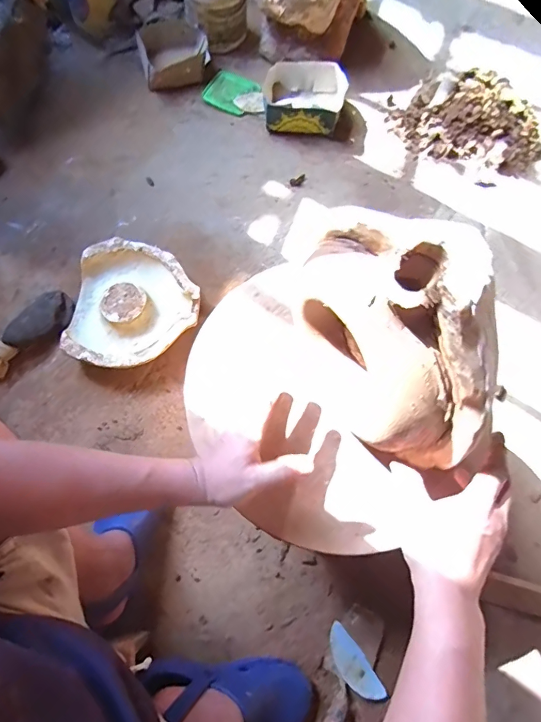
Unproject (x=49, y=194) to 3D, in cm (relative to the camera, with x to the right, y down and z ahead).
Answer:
(-57.0, -42.4, 101.9)

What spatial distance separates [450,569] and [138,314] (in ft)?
2.270

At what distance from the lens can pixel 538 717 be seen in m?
0.670

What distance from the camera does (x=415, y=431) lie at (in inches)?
15.81

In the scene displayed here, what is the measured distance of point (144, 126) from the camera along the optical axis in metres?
1.097

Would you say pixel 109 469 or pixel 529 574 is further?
pixel 529 574

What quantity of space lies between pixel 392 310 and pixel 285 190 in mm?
810

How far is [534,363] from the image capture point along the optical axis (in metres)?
0.931

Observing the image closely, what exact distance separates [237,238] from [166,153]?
312mm

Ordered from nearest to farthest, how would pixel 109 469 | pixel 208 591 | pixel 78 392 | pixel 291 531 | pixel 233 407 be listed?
pixel 109 469, pixel 291 531, pixel 233 407, pixel 208 591, pixel 78 392

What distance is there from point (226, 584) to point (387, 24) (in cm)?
158.0

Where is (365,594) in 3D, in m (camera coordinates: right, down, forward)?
(0.158, 0.400, 0.708)

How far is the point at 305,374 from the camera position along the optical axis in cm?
57.2

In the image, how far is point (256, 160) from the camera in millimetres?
1078

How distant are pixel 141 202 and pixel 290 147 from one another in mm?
419

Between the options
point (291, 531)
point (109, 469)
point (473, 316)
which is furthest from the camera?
point (291, 531)

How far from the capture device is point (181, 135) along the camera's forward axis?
3.600 ft

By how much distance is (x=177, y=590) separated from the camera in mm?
701

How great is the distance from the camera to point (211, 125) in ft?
3.708

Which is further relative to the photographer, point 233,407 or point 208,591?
point 208,591

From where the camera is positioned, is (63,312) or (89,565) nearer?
(89,565)

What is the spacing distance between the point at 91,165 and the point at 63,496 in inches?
39.00

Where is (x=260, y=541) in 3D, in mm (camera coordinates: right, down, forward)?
(-23, 333, 744)
